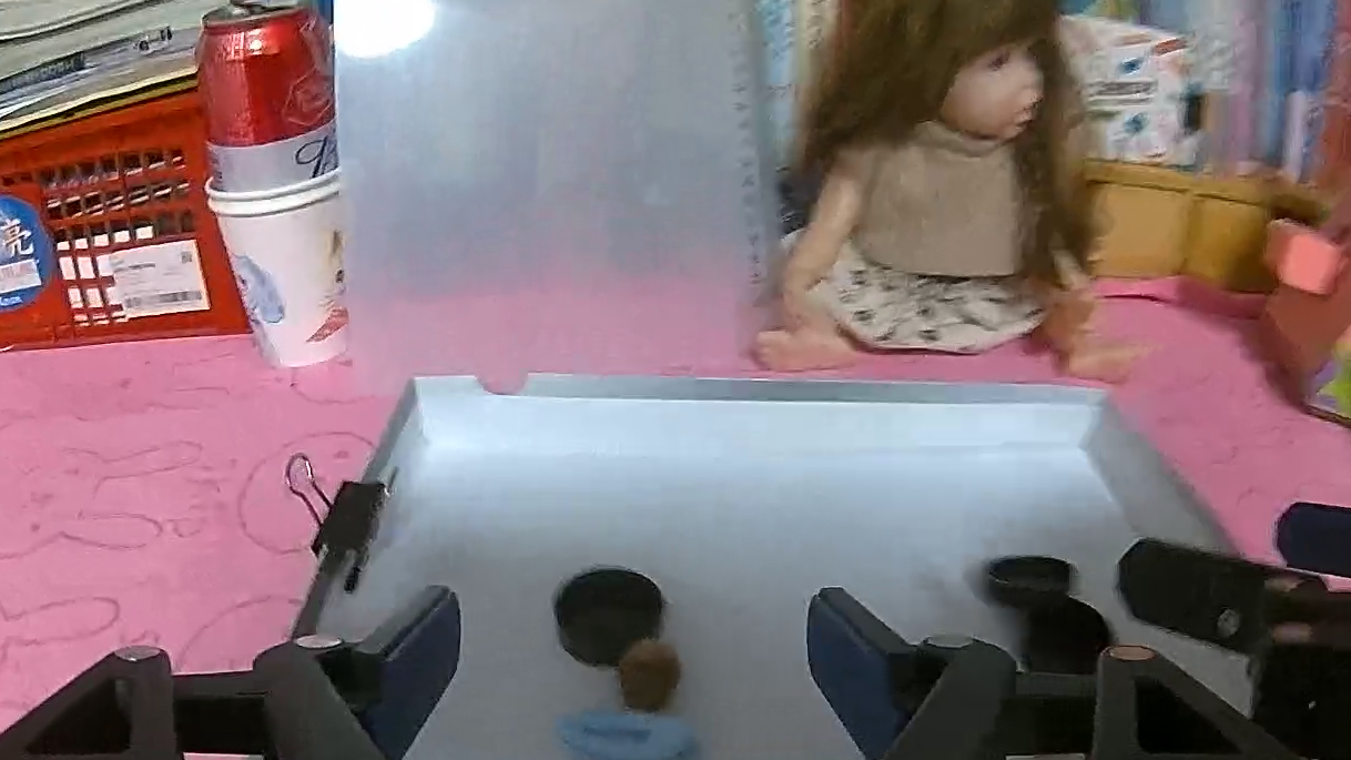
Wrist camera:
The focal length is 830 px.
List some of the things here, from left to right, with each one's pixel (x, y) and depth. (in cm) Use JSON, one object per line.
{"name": "white paper cup", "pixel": [284, 246], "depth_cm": 36.9}
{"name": "black binder clip", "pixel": [346, 523], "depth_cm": 24.6}
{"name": "small brown object", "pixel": [649, 671], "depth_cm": 22.4}

